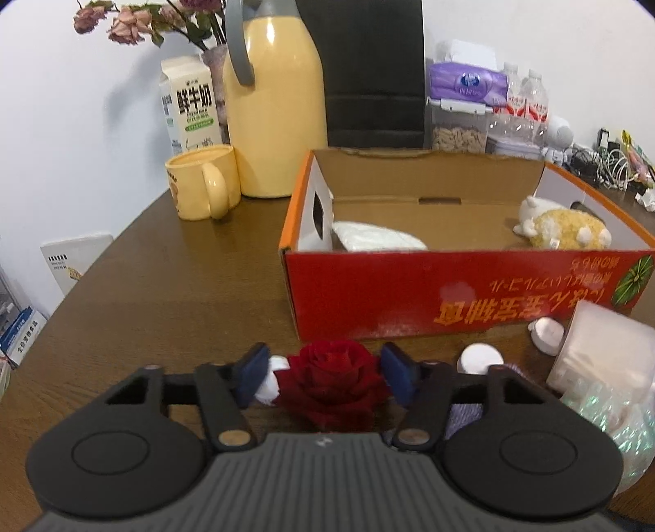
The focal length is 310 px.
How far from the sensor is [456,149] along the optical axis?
18.51 inches

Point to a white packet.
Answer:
(377, 242)

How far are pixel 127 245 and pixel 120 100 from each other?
1.578 ft

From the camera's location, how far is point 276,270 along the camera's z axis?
0.882ft

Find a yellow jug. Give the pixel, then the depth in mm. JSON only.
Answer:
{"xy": [274, 111], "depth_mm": 336}

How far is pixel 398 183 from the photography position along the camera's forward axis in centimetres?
36.0

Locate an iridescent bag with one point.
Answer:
(614, 413)

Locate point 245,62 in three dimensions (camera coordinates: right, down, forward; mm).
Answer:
(-90, -240, 279)

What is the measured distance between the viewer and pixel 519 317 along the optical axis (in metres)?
0.182

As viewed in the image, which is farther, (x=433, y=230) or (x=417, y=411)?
(x=433, y=230)

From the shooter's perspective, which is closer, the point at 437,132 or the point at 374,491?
the point at 374,491

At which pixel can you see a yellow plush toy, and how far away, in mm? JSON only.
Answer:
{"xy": [561, 223], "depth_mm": 192}

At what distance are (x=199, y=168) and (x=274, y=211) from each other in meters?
0.108

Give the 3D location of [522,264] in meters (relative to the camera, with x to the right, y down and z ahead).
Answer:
(0.115, -0.005, 0.152)

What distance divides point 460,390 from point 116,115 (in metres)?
0.833

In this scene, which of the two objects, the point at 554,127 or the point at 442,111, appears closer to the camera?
the point at 442,111

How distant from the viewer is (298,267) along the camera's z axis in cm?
15.8

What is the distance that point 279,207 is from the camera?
14.83 inches

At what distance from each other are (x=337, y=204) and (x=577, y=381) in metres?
0.313

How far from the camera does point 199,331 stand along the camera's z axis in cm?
21.3

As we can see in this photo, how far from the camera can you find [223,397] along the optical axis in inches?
3.01

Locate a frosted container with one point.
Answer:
(602,360)

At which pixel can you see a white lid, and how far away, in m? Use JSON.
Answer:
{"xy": [480, 358], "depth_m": 0.164}
